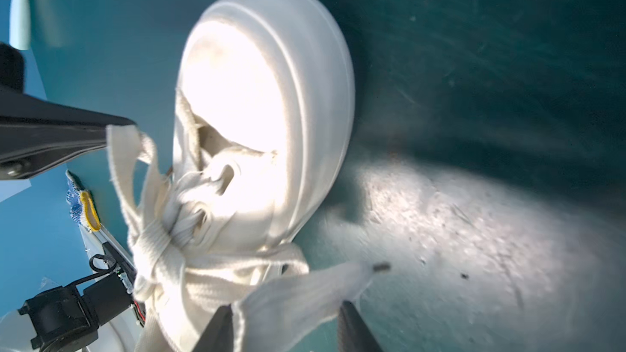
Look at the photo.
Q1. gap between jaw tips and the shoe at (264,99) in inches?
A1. About 2.8 in

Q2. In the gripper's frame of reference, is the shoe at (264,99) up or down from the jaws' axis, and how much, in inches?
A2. Up 2.2 in

